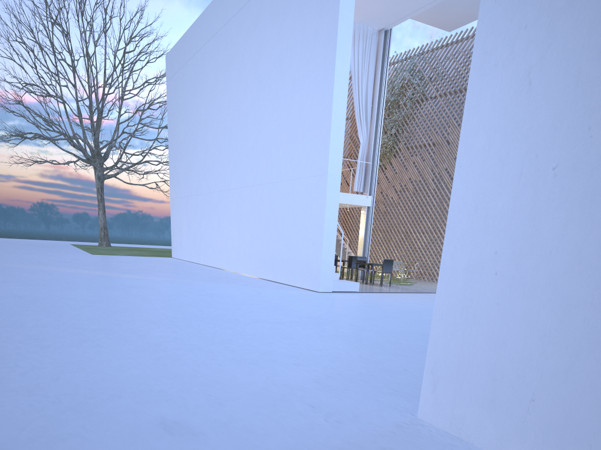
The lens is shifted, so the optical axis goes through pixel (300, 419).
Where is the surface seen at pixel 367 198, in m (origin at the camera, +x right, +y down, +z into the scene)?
(1.14, -3.75, 8.22)

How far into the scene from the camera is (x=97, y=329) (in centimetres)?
319

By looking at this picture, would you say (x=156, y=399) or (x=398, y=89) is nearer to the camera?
(x=156, y=399)

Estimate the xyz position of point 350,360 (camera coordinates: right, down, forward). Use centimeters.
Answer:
(28, -33, 276)

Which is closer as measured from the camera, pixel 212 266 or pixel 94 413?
pixel 94 413

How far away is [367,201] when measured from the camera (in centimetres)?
824

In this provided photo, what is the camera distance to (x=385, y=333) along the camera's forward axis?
12.0 feet

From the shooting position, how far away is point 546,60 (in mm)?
1293

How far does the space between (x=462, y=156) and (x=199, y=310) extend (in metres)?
2.99

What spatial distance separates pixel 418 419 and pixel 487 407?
1.07ft

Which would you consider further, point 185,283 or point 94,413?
point 185,283

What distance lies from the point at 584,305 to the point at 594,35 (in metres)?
0.65

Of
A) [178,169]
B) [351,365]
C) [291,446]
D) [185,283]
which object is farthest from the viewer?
[178,169]

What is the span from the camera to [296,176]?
6.43 meters

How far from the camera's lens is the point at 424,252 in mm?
9628

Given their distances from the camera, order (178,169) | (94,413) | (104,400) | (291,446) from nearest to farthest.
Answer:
(291,446) → (94,413) → (104,400) → (178,169)

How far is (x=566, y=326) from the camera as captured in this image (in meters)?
1.33

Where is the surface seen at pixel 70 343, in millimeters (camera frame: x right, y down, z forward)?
(-1312, -429, 2751)

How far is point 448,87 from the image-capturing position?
28.3 ft

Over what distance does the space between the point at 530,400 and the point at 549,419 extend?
0.08m

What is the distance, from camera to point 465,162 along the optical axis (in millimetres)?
1566

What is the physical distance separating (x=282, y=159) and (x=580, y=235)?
20.9ft

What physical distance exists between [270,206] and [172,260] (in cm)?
488
